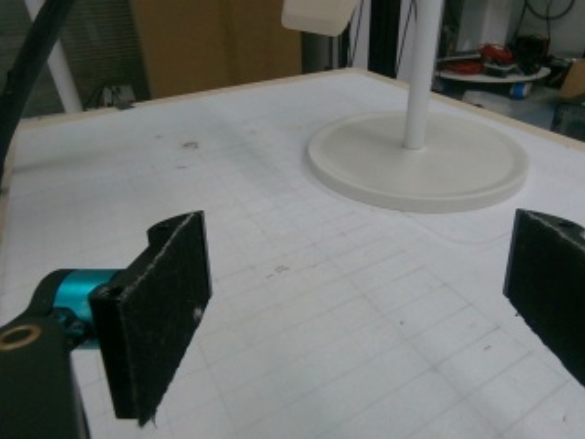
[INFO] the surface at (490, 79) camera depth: 254.4 cm
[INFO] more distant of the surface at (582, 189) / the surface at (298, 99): the surface at (298, 99)
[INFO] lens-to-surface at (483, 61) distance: 262.8 cm
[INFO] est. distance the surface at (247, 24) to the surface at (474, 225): 168.8 cm
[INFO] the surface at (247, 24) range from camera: 171.2 cm
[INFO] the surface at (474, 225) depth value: 28.5 cm
